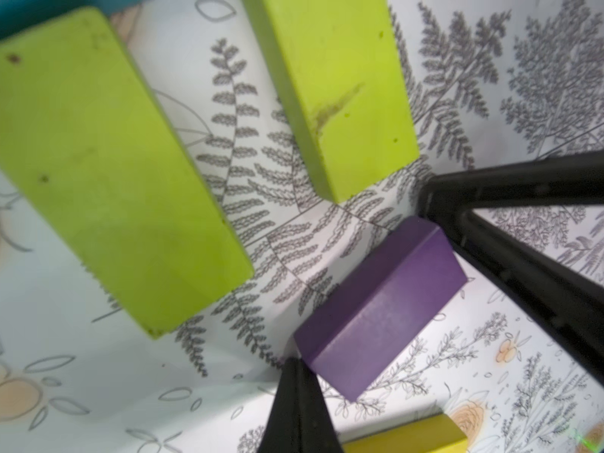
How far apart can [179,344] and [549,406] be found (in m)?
0.25

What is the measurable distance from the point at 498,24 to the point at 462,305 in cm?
10.7

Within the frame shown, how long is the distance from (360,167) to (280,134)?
0.03 metres

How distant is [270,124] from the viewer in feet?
0.24

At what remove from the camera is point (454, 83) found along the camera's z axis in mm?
92

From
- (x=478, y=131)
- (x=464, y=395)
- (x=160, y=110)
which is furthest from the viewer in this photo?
(x=464, y=395)

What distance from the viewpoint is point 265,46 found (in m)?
0.06

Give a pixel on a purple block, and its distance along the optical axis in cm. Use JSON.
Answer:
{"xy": [379, 306], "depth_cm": 8.5}

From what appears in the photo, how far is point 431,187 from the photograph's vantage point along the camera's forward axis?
0.09 m

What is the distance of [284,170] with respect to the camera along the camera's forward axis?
7.8 centimetres

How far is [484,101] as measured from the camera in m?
0.10

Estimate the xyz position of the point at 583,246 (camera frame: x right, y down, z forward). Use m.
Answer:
(0.157, 0.010, 0.147)

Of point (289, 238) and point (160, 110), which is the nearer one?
point (160, 110)

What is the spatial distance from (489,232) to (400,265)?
0.103 feet

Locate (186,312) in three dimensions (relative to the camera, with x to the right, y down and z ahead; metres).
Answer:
(-0.029, 0.020, 0.062)

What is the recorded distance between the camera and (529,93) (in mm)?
106

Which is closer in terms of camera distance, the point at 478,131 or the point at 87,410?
the point at 87,410

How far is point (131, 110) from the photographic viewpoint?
1.92 inches
